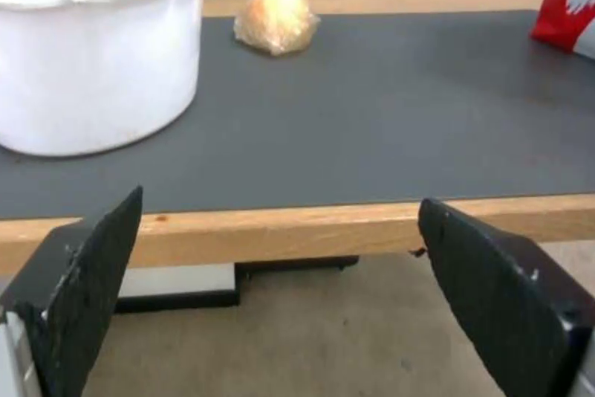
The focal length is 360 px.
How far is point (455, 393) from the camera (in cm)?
98.1
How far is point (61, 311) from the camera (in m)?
0.08
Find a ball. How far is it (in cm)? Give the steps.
Position in the image: (276, 15)
Endpoints: (248, 0), (310, 39)
Apparent span = sqrt((310 - 248)**2 + (39 - 0)**2) = 73 px
Real span ~ 8.3 cm
Distance from the camera = focal length * real span / apparent span = 360 * 8.3 / 73 = 40.9 cm
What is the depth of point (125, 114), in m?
0.29
